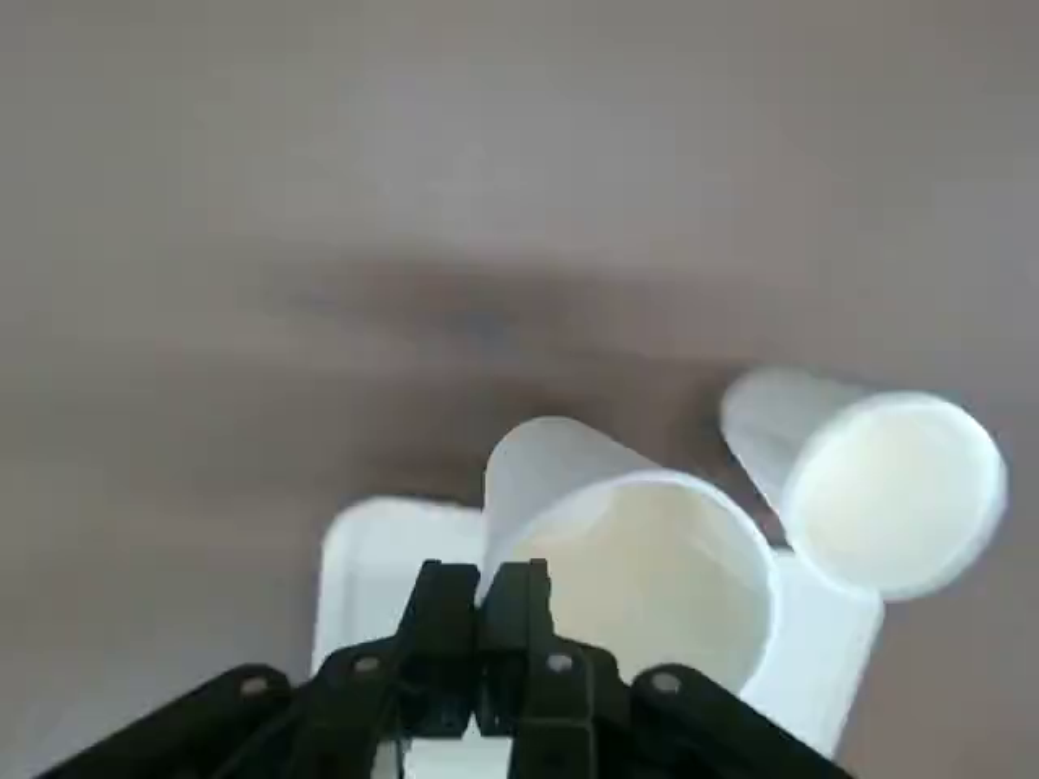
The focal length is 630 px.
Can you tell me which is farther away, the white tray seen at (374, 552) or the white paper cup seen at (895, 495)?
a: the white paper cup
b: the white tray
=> b: the white tray
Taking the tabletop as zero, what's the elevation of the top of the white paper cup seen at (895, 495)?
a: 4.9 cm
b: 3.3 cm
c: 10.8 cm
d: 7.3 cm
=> c: 10.8 cm
